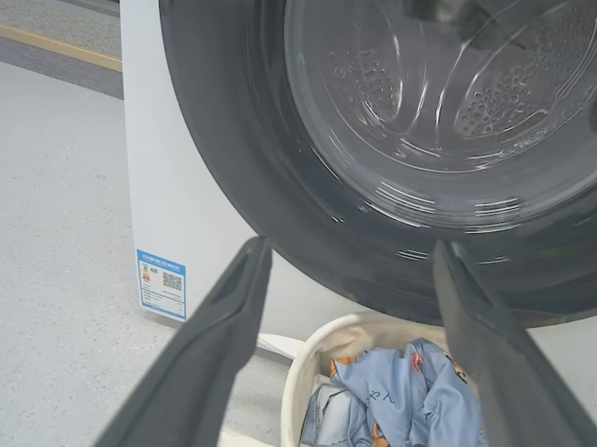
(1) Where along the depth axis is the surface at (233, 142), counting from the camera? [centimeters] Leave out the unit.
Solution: 40
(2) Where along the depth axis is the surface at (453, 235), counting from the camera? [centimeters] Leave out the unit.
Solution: 39
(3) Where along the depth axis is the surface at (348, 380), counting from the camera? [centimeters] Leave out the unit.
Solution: 42
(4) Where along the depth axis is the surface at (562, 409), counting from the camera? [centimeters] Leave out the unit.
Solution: 5
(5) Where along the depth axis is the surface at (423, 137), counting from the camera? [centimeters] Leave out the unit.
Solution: 40
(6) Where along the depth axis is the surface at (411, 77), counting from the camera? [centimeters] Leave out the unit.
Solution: 38
